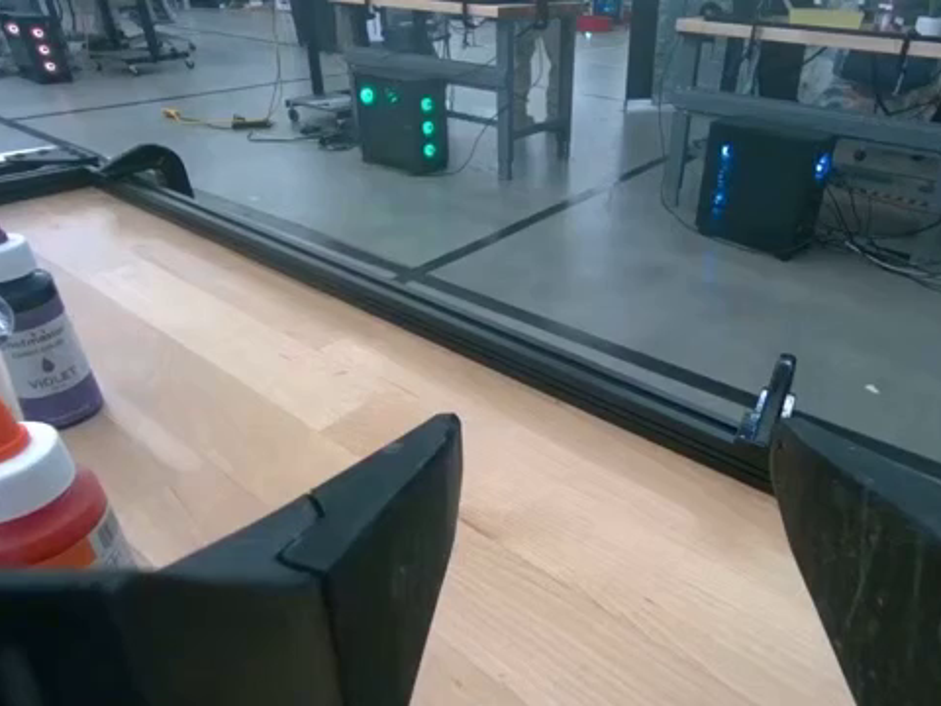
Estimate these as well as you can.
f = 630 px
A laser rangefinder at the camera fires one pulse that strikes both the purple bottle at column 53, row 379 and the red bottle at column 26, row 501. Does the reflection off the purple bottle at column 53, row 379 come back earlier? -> No
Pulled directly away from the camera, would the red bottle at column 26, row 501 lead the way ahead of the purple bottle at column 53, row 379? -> No
